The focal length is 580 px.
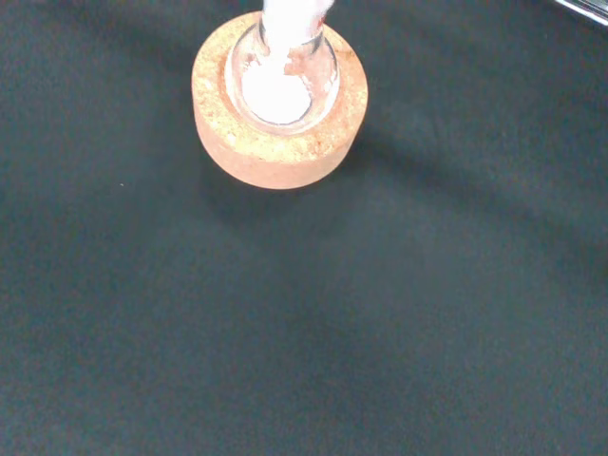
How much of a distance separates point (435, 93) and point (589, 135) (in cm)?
8.5

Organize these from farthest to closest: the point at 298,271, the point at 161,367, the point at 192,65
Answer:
the point at 192,65
the point at 298,271
the point at 161,367

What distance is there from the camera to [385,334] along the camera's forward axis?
0.841 feet

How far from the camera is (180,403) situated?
234 millimetres

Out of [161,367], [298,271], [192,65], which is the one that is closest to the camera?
[161,367]

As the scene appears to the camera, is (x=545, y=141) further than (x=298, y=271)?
Yes

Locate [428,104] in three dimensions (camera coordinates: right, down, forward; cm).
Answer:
(6.3, -6.4, 29.9)

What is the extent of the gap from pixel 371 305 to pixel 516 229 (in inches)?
3.29

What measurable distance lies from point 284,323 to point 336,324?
0.023 metres

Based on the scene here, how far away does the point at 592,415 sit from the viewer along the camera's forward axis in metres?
0.259

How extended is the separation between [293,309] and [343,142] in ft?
0.251

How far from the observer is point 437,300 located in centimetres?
26.5

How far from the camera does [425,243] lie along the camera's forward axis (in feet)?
0.898

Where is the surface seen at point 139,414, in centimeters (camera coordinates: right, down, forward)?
(-6.6, 7.3, 23.1)

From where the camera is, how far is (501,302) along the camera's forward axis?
0.885 feet

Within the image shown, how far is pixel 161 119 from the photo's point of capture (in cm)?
27.4

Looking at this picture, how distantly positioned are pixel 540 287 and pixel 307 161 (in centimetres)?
12.6

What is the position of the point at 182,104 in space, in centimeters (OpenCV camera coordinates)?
(-5.9, -6.0, 27.8)

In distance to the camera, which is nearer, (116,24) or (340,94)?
(340,94)

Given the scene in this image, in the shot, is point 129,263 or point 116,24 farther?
point 116,24

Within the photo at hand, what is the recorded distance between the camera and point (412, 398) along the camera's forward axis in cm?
24.9

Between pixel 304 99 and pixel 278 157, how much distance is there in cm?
2.8

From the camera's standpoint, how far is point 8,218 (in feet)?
0.813
